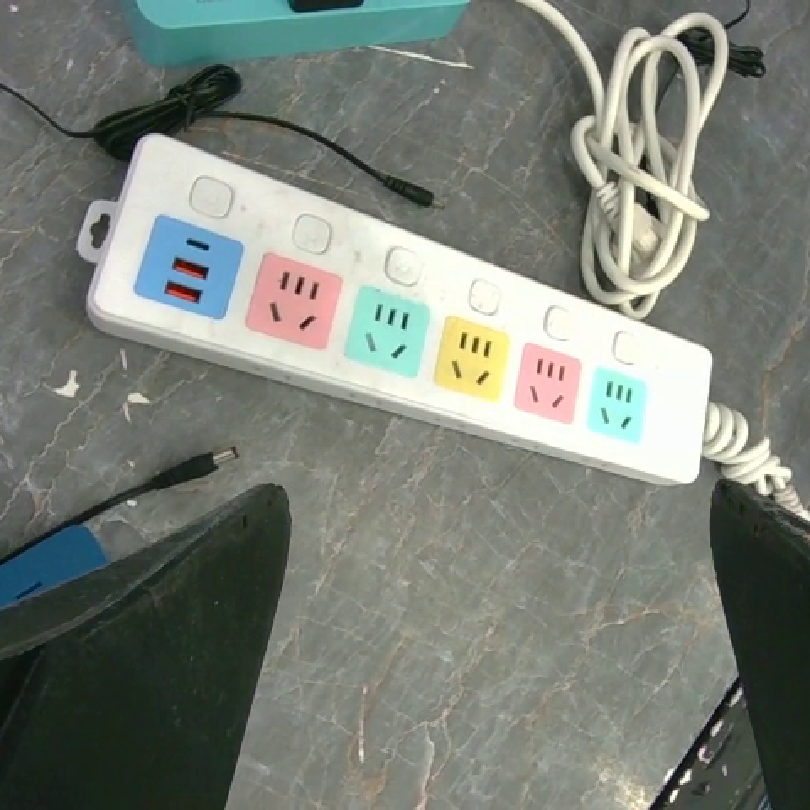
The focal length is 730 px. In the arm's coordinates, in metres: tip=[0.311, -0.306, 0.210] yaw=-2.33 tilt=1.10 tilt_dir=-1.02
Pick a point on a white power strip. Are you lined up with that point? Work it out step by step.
White power strip: at (395, 329)
Where the gripper would land if it went straight down: (301, 514)
Gap right in the picture ≈ 0.032 m
Gap up in the picture ≈ 0.080 m
Picture right, in the arm's axes = (cos(yaw), sin(yaw)) = (cos(-2.33), sin(-2.33)) = (-0.688, -0.725)
Picture up, in the arm's axes = (-sin(yaw), cos(yaw)) = (0.725, -0.688)
Move = gap right · picture right + gap up · picture up = 0.032 · (-0.688, -0.725) + 0.080 · (0.725, -0.688) = (0.036, -0.078) m
Goal = tip + move = (0.311, -0.306) + (0.036, -0.078) = (0.347, -0.384) m
Distance to move = √(0.036² + (-0.078)²) = 0.086 m
Lined up (within 0.02 m)? 0.086 ≥ 0.02, so no
